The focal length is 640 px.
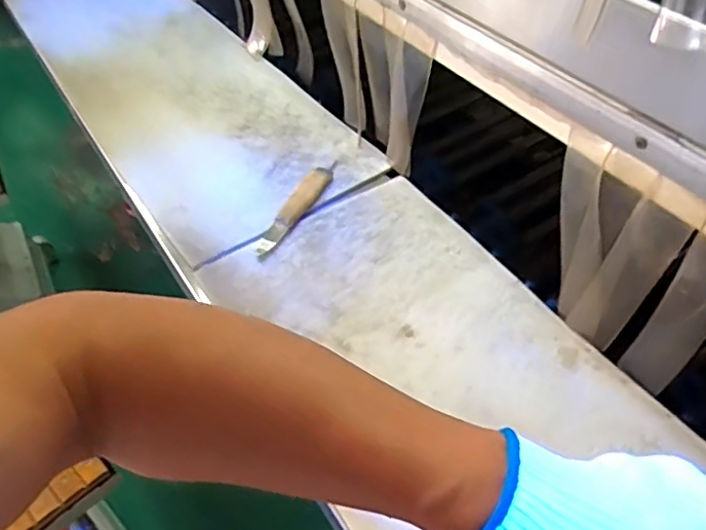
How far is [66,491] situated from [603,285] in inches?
27.74

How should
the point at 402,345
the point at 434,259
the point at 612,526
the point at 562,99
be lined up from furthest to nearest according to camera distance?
the point at 434,259
the point at 402,345
the point at 562,99
the point at 612,526

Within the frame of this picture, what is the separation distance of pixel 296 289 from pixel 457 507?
1.544 ft

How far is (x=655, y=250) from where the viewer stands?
20.92 inches

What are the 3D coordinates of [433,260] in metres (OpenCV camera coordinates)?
(0.093, -0.005, 0.740)

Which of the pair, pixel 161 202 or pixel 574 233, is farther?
pixel 161 202

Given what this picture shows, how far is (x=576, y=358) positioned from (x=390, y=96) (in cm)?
38.5

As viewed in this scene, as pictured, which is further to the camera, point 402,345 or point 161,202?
point 161,202

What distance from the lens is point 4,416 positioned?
0.251 m

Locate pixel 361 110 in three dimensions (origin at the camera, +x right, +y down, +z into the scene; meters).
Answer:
(0.012, -0.219, 0.907)

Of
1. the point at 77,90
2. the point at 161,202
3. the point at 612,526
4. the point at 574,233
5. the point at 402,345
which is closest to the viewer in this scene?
the point at 612,526

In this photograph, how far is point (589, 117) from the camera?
526 millimetres

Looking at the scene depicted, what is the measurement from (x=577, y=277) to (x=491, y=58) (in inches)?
8.94

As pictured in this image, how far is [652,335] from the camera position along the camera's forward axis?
0.589m

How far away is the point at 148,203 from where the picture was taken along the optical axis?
835mm

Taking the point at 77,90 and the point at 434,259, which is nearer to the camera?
the point at 434,259

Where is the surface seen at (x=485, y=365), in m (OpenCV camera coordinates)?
(0.134, 0.101, 0.644)

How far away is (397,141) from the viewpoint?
835 mm

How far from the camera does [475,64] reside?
2.051ft

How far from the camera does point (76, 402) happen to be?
0.907ft

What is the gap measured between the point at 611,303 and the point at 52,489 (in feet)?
2.312

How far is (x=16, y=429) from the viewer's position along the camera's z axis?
25.5 centimetres

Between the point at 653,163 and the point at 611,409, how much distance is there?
233 millimetres
